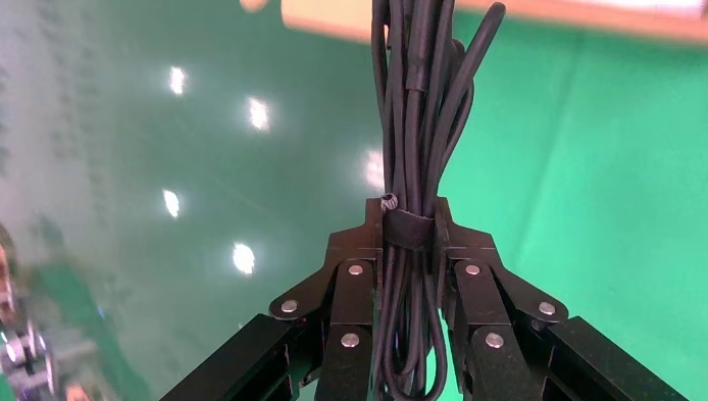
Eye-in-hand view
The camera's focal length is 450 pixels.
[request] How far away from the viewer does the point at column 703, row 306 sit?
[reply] 281 mm.
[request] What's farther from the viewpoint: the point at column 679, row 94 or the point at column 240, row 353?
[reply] The point at column 679, row 94.
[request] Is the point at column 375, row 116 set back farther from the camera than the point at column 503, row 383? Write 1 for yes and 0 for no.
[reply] 1
